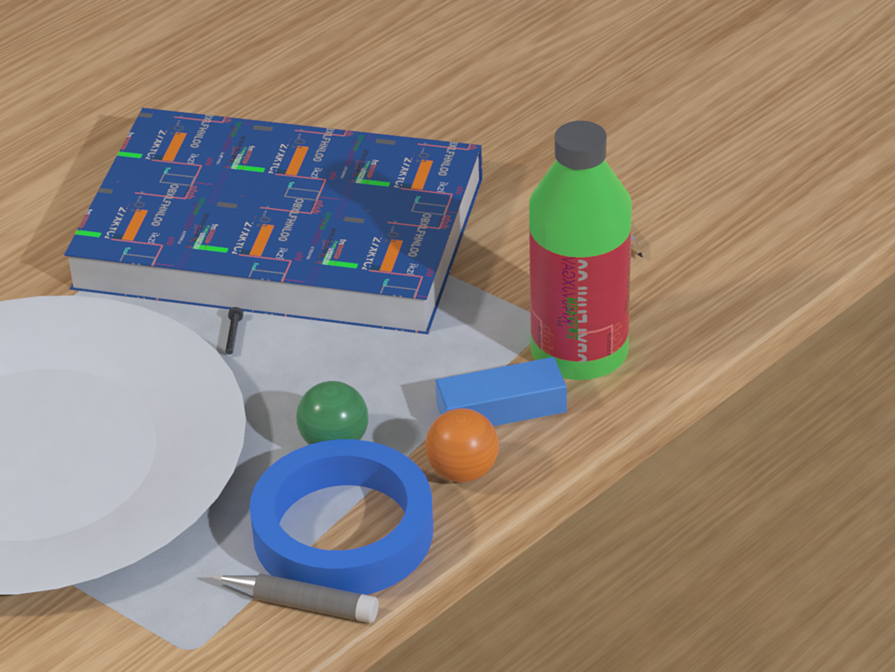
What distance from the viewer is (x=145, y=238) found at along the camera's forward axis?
159.7 cm

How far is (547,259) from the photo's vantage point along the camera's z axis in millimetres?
1474

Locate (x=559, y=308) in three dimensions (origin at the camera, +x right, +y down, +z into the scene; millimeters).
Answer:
(67, -16, 1493)

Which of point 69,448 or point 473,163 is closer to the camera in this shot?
point 69,448

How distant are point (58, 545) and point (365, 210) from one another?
0.323m

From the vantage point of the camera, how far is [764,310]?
157.1cm

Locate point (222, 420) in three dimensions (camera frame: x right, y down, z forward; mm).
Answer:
(-134, 50, 1488)

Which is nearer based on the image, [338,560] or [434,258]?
[338,560]

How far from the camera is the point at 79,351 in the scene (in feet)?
5.081

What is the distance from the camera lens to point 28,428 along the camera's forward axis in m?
1.504

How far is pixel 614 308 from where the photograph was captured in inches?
59.01

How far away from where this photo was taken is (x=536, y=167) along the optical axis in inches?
66.49

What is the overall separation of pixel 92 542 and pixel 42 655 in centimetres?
7.9

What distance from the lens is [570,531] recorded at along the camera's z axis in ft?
8.912

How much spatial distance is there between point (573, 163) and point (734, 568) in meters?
1.298

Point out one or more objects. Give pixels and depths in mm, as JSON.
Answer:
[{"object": "bolt", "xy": [234, 319], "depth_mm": 1569}, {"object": "ball", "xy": [462, 445], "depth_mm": 1434}]

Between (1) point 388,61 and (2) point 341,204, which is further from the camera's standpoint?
(1) point 388,61

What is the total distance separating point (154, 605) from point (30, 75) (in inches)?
21.01
